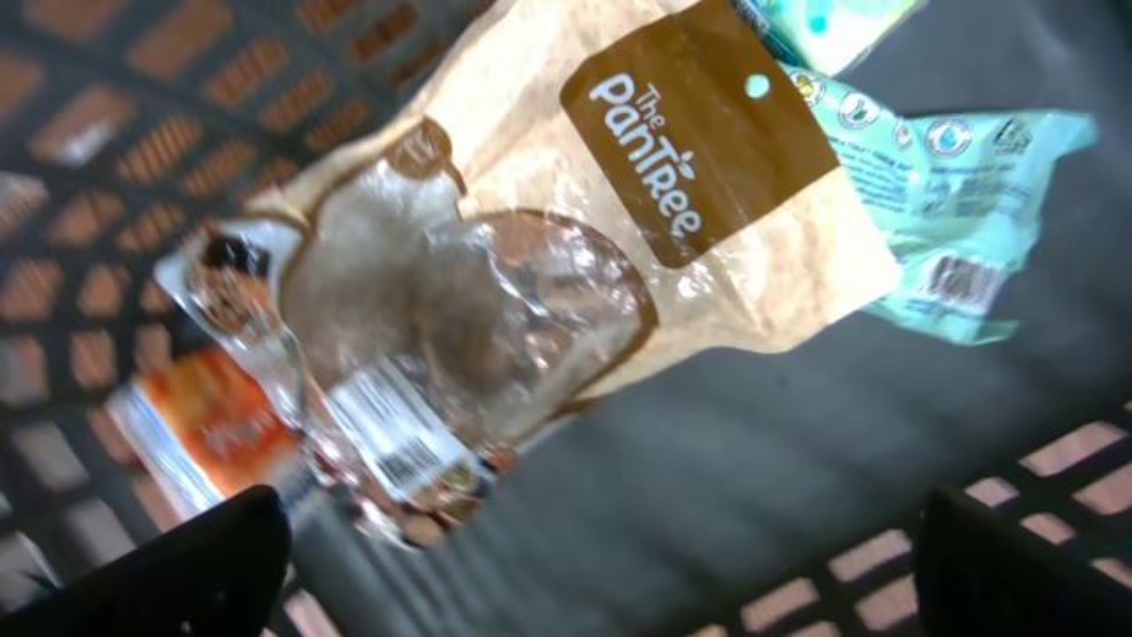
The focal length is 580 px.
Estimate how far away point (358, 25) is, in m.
0.172
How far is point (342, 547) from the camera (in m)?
0.250
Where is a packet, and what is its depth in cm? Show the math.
Position in the image: (948, 170)
Opposite edges: (903, 326), (937, 116)
Span in pixels = sqrt((937 - 903)^2 + (326 - 116)^2) = 213 px
Physical span ≈ 6.9 cm
Depth = focal length * physical span / span in pixels = 580 * 6.9 / 213 = 18.8 cm
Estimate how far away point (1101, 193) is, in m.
0.196
